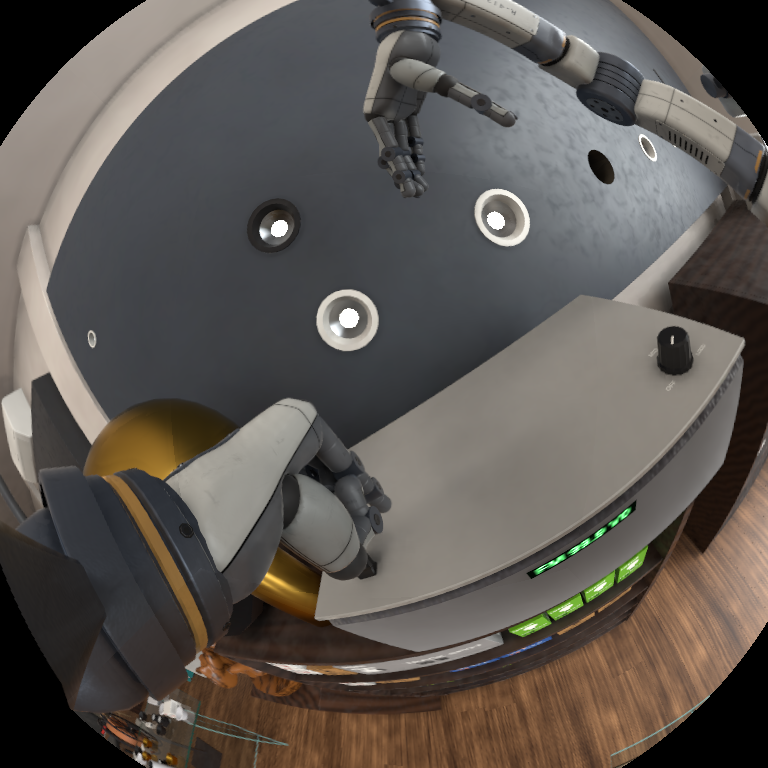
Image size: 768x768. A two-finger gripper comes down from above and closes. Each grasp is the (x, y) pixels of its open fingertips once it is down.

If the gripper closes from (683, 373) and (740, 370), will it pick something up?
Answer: No

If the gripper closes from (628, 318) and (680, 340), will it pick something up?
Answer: No

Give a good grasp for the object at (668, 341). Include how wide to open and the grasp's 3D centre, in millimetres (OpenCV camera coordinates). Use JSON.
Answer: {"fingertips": [[647, 360], [702, 356]], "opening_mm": 54, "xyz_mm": [232, -20, 126]}

